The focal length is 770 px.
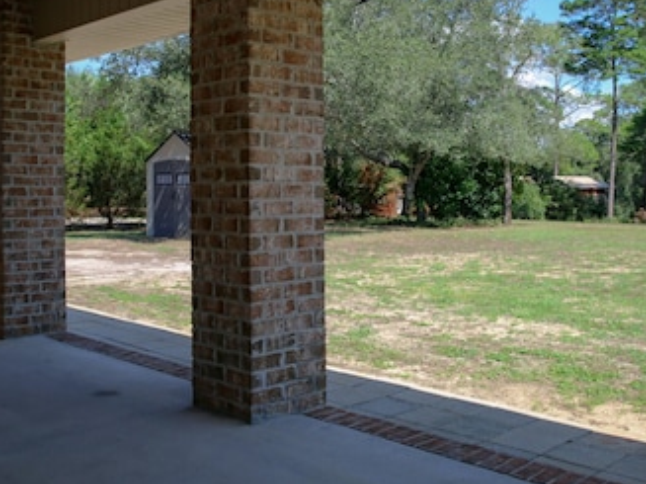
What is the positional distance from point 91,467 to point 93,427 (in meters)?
0.59

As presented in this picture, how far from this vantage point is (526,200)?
26947mm

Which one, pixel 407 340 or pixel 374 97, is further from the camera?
pixel 374 97

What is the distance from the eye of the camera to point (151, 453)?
3.66m

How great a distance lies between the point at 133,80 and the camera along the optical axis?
2125 centimetres

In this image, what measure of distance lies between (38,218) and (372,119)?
12.4m

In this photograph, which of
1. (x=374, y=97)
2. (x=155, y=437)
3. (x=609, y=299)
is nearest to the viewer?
(x=155, y=437)

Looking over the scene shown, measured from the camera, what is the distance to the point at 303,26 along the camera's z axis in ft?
13.7

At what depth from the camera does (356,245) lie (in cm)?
1667

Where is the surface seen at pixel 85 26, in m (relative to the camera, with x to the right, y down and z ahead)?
(-1.76, -1.61, 5.82)

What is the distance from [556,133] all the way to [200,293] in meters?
21.0

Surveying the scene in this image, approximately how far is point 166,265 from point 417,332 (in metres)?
7.03

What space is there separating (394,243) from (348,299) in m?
7.69

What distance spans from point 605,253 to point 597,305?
6.03 metres

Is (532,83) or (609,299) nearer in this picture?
(609,299)

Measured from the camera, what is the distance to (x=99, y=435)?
394 cm

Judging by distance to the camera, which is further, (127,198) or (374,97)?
(127,198)

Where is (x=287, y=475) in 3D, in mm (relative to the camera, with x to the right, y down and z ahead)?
(-144, 979, 3333)

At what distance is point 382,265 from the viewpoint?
41.8 ft

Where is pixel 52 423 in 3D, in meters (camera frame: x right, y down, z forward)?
(-1.39, 0.93, 4.15)

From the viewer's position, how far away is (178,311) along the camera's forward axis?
838 centimetres

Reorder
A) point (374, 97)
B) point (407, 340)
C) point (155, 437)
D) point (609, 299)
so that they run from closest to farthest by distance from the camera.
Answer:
point (155, 437), point (407, 340), point (609, 299), point (374, 97)

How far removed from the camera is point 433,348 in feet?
20.8
